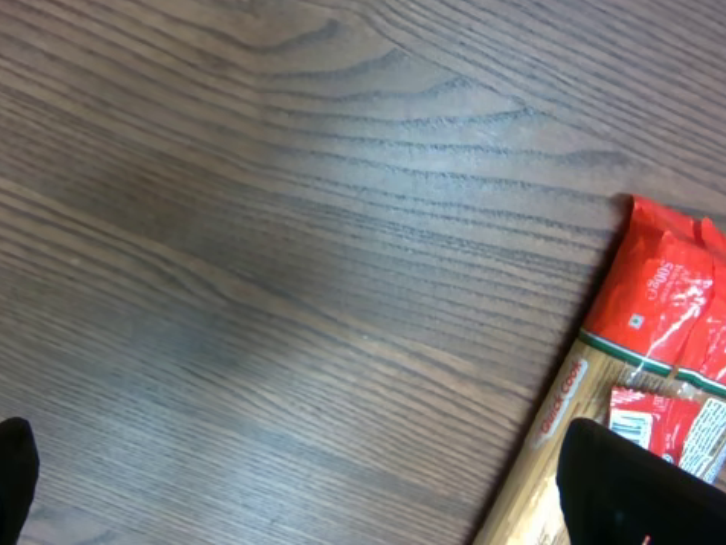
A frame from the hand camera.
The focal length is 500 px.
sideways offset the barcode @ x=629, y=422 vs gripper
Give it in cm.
14.8cm right
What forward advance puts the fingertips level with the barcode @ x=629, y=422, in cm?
9.2cm
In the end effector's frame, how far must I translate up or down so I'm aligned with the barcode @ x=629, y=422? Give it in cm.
8.0cm down
